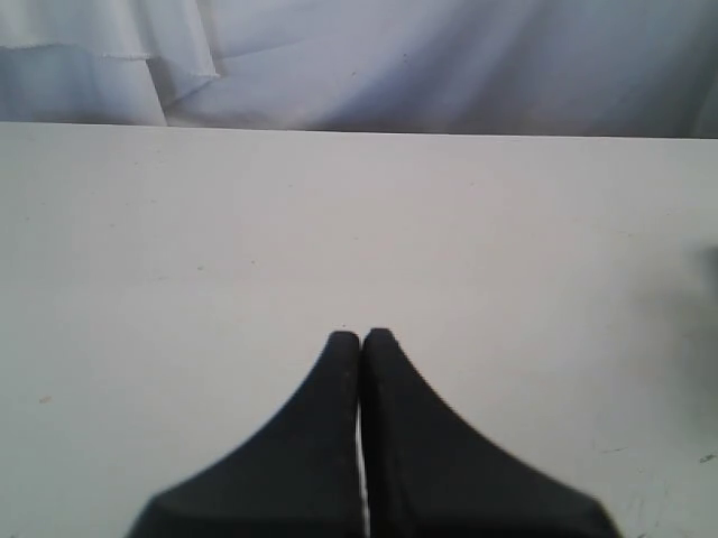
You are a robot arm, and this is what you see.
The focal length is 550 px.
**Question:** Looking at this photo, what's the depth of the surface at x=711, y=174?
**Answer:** 587 mm

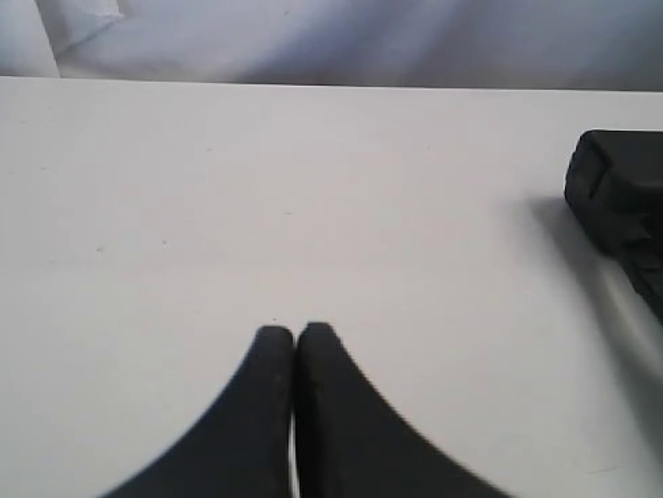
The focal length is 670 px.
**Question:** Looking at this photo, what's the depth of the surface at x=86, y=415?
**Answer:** 333 mm

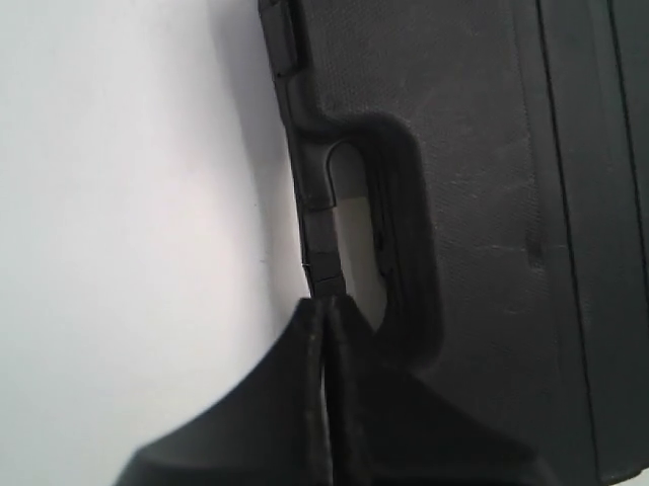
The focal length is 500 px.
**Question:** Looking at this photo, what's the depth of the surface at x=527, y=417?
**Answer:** 225 mm

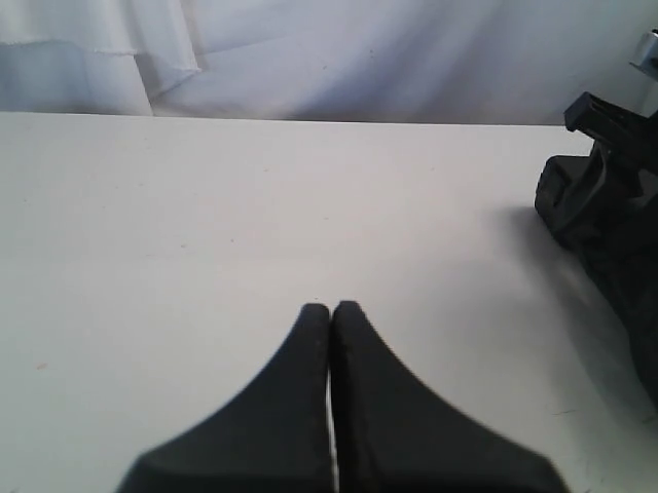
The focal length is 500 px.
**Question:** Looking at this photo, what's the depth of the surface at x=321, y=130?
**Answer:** 667 mm

